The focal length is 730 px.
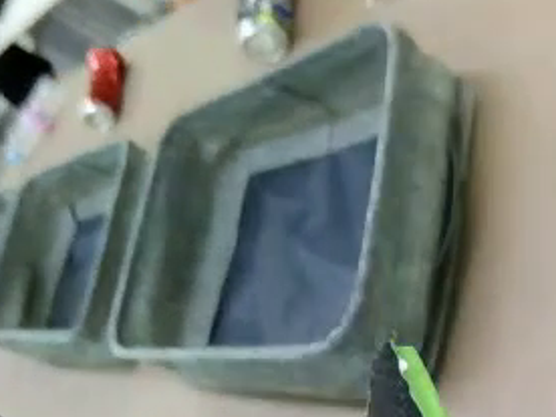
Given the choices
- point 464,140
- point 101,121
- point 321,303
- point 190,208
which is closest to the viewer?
point 464,140

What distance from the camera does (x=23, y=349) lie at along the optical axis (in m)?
0.844

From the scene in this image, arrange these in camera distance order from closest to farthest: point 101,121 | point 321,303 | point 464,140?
1. point 464,140
2. point 321,303
3. point 101,121

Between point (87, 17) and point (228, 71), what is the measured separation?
9.670 ft

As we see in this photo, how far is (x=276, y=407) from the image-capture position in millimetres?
535

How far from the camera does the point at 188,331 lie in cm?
63.2

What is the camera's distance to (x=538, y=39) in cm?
47.3

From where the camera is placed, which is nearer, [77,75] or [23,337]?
[23,337]

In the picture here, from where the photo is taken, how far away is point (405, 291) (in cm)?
42.1

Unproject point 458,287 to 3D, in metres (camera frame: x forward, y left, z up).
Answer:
(0.453, -0.114, -0.049)

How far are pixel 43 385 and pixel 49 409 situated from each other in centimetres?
4.8

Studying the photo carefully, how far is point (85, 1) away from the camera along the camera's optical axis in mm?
3429

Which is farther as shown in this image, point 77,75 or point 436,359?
point 77,75

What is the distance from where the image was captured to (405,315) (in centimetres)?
41.9

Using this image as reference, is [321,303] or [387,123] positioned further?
[321,303]

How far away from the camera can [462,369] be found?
42.4cm

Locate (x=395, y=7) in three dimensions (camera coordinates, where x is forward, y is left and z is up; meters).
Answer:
(0.611, -0.104, 0.169)

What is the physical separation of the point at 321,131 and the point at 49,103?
2.527ft

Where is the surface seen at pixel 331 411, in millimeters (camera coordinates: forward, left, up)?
(492, -39, -138)

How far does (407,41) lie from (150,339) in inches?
12.85

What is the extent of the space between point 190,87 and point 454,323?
20.29 inches

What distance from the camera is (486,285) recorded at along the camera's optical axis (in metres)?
0.437

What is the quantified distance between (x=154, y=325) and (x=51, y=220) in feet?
1.301
